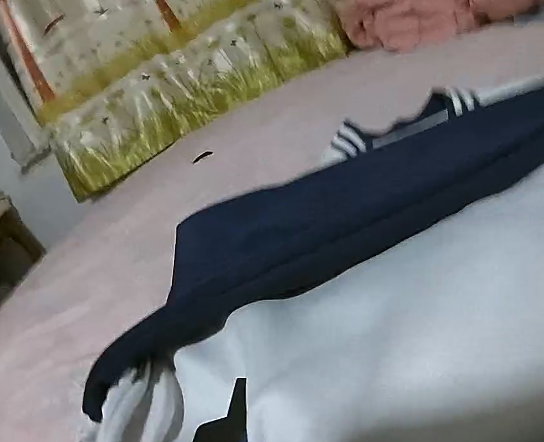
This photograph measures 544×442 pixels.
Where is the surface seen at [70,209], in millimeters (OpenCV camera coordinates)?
(-890, -80, 1590)

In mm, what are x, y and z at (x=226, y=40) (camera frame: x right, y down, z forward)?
(-165, -662, 1321)

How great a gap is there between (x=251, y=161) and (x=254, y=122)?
36.2cm

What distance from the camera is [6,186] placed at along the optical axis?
152.6 cm

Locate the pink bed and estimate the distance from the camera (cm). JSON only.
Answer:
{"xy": [44, 368], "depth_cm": 34.4}

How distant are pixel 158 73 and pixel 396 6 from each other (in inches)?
33.30

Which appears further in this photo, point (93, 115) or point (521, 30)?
point (93, 115)

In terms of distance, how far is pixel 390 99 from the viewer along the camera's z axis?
55.9 cm

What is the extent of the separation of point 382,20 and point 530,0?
47.8 centimetres

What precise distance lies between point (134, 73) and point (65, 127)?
32.1 centimetres

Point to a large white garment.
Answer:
(481, 304)

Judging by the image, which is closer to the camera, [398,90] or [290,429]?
[290,429]

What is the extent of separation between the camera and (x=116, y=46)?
1.278m

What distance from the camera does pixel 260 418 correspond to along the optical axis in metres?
0.084

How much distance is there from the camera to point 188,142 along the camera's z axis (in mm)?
1244

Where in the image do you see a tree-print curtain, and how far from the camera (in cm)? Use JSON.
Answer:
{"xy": [160, 15], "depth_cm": 130.2}

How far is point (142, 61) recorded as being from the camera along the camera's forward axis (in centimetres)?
132.4

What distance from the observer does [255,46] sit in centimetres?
133.2

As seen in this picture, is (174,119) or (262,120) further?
(174,119)

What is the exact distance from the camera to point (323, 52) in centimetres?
130.6
